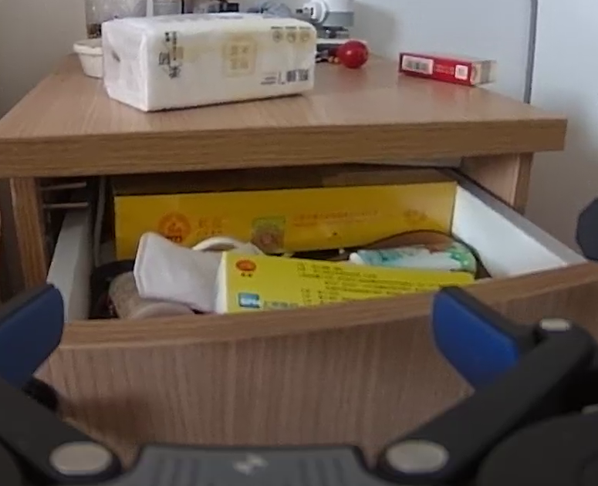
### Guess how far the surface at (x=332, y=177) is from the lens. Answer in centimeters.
45.2 centimeters

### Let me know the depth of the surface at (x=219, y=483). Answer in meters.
0.059 meters

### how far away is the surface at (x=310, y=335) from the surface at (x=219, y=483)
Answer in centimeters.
13.5 centimeters

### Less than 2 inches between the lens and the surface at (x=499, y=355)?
No

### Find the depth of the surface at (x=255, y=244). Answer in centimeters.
41.3 centimeters

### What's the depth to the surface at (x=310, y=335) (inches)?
7.6 inches

